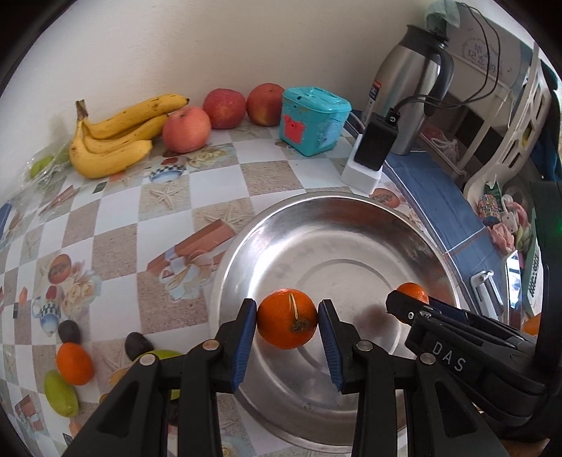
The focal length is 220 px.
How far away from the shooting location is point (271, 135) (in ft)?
1.02

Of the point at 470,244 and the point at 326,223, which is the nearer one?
the point at 326,223

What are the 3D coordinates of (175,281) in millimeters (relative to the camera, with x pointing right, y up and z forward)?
(-99, -31, 177)

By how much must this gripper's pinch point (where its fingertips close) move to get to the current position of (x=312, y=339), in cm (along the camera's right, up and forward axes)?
(2.3, -4.2, 3.8)

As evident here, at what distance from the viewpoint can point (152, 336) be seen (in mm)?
149

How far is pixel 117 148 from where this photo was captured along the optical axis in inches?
8.79

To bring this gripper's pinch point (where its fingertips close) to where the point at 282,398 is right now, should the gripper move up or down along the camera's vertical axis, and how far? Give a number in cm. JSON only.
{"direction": "down", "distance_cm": 7.9}

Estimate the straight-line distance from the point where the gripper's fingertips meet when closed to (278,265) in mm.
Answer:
69

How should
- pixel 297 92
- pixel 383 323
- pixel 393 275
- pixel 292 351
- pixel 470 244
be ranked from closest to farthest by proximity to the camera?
pixel 292 351
pixel 383 323
pixel 393 275
pixel 297 92
pixel 470 244

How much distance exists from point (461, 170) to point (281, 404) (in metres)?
0.58

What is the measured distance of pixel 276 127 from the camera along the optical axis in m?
0.33

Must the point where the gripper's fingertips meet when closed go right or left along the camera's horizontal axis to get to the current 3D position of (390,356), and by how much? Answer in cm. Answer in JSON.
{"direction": "right", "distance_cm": 4.0}

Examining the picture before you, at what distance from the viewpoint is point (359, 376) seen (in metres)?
0.06

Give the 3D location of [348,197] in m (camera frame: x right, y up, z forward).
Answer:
(0.066, 0.051, 0.212)

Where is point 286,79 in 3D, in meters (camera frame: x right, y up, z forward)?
(0.004, 0.334, 0.333)

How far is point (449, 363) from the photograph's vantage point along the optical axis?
6.2 centimetres

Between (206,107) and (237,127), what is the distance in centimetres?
6.7

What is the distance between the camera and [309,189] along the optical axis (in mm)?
255

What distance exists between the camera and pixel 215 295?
146 millimetres

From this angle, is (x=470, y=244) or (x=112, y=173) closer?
(x=112, y=173)

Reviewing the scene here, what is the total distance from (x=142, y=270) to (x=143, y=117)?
0.25 meters

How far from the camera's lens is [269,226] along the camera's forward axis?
0.19 m

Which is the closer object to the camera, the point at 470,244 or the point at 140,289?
the point at 140,289

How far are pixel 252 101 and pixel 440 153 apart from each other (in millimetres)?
459

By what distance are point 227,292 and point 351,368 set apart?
0.361 ft

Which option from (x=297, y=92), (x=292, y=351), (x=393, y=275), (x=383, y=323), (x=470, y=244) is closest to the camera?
(x=292, y=351)

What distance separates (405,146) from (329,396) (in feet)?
1.40
